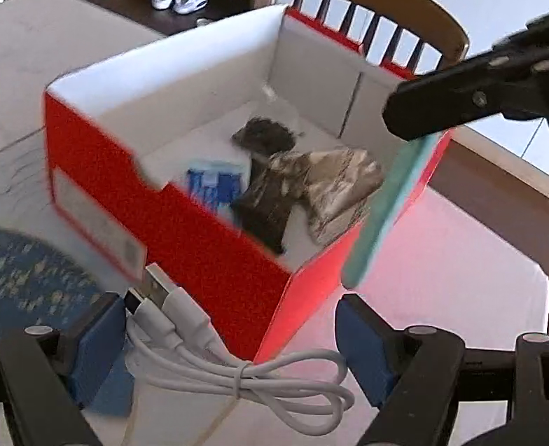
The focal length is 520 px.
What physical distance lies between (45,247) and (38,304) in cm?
5.0

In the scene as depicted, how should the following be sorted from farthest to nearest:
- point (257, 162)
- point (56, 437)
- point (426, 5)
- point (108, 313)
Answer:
1. point (426, 5)
2. point (257, 162)
3. point (108, 313)
4. point (56, 437)

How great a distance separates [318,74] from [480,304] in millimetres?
268

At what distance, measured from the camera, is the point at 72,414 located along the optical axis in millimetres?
68

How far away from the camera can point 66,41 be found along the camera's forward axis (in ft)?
1.826

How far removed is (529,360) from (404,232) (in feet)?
1.232

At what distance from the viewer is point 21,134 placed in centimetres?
42.8

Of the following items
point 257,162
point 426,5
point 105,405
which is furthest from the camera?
point 426,5

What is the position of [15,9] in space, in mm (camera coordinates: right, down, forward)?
(-342, -279, 586)

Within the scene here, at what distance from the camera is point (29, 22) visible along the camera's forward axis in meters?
0.571

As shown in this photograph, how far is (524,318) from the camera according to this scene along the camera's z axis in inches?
16.32

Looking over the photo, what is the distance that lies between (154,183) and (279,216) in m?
0.129

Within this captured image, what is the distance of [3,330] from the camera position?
299 millimetres

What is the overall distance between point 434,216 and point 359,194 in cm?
9.9

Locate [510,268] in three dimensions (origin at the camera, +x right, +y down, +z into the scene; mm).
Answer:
(221, 46, 453)

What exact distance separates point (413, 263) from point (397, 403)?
371mm

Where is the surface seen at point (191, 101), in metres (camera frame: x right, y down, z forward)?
(-0.075, -0.109, 0.457)

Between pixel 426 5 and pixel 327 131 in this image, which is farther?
pixel 426 5

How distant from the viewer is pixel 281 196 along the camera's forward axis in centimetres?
40.2

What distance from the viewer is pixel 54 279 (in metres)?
0.337

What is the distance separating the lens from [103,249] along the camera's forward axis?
0.356 m

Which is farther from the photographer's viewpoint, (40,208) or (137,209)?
(40,208)

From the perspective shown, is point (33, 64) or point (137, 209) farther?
point (33, 64)
